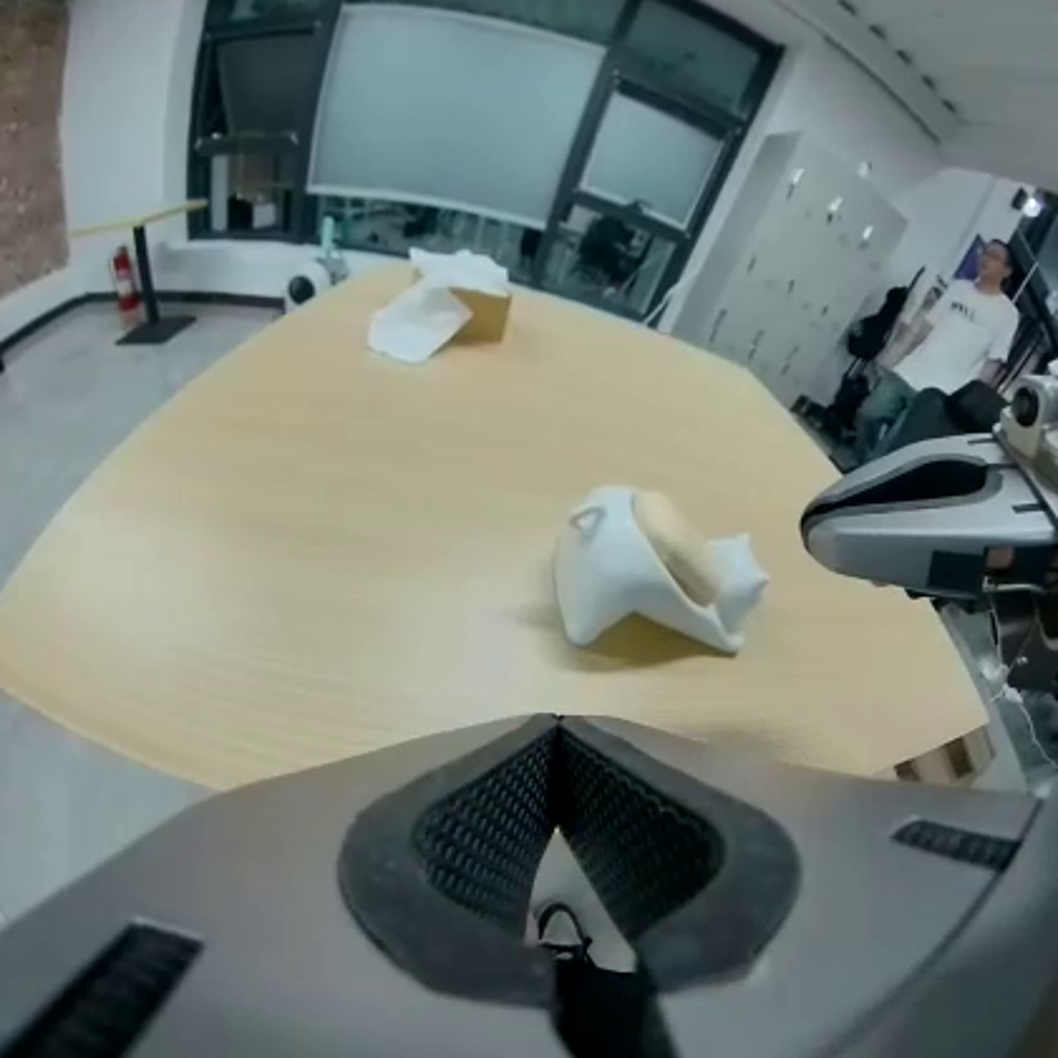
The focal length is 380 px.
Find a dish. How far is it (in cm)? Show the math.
Pixel: (610, 580)
Opposite edges: (657, 622), (664, 494)
Size in the image = √((664 - 657)² + (622 - 494)²) = 128 px
Physical size ≈ 7.6 cm
Depth = focal length · physical size / size in the image = 380 · 7.6 / 128 = 22.6 cm
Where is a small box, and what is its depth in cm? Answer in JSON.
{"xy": [487, 321], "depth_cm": 49.1}
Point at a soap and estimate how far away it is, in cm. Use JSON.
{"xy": [686, 537], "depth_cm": 21.3}
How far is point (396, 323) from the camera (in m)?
0.422
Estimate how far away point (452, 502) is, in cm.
28.2
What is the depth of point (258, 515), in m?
0.219
